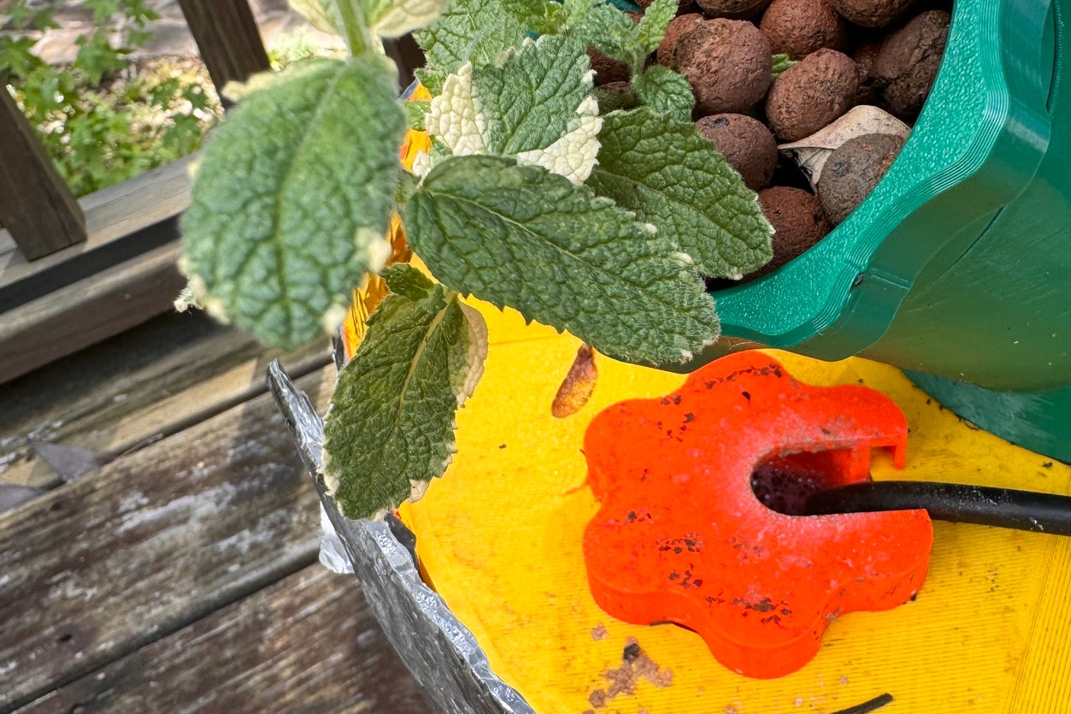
Any idea how far the orange plastic piece at (721, 522) is from the variegated mint leaf at (559, 257) in cm? Format: JSON
Answer: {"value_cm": 8.7}
camera to the variegated mint leaf at (559, 257) distance pls
(in cm) Format: JSON
Answer: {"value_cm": 22.0}
Range to the orange plastic piece at (721, 522) in cm? Format: JSON
Answer: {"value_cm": 29.6}
is the spot at (1048, 299) further away than 30 centimeters from cam
Format: JSON
Answer: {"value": false}
How far away does the spot at (1017, 443) sit from the point where this was shot in cm? Format: JSON
Answer: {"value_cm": 31.3}
Next, the distance between the spot at (1017, 443) and the spot at (999, 689). (in cm) Format: JSON
Answer: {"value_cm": 4.8}
